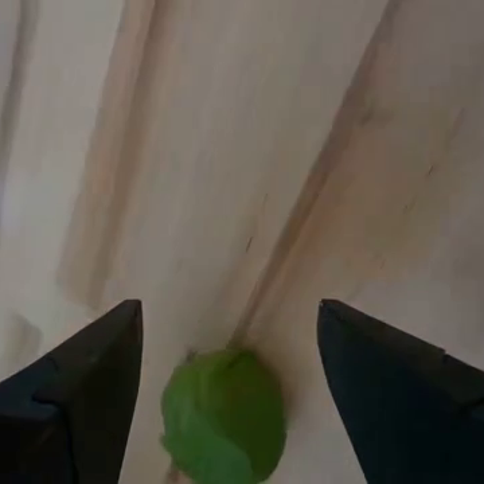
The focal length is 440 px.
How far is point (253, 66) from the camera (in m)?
0.157
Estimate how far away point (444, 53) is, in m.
0.132
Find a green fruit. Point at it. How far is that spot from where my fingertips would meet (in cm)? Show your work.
Where the fingertips would meet: at (235, 322), depth ≈ 11.0 cm
Green fruit: at (223, 408), depth ≈ 15.6 cm
Ahead = object depth − fingertip depth = 15.6 − 11.0 = 4.6 cm
Right of the fingertips ≈ 0.0 cm
Down from the fingertips ≈ 3.9 cm
Straight-line distance = √(ahead² + right² + down²) = √(4.6² + 0.0² + 3.9²) = 6.0 cm
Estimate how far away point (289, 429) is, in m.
0.183
